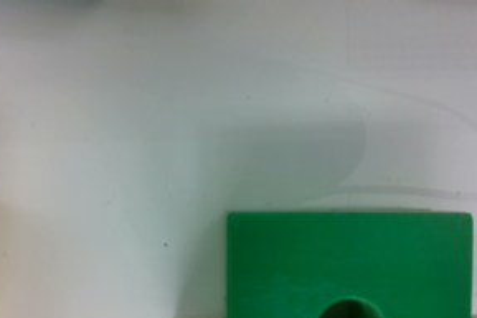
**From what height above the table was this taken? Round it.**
15 centimeters

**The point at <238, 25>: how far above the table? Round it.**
0 centimeters

